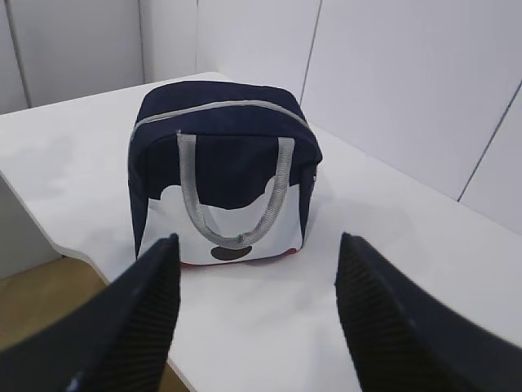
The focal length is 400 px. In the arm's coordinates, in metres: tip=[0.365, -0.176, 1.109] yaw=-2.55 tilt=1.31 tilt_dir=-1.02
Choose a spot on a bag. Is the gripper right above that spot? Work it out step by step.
Bag: at (225, 155)
Going straight down, the gripper lands: below the picture
Offset right in the picture ≈ -0.005 m
Offset up in the picture ≈ 0.281 m
Picture right, in the arm's axes = (cos(yaw), sin(yaw)) = (cos(-2.55), sin(-2.55)) = (-0.830, -0.558)
Picture up, in the arm's axes = (-sin(yaw), cos(yaw)) = (0.558, -0.830)
Move = offset right × picture right + offset up × picture up = -0.005 × (-0.830, -0.558) + 0.281 × (0.558, -0.830) = (0.161, -0.230) m
New position = tip + move = (0.365, -0.176) + (0.161, -0.230) = (0.526, -0.406) m
Length of the move = √(0.161² + (-0.230)²) = 0.281 m
Lined up (within 0.02 m)? 0.281 ≥ 0.02, so no
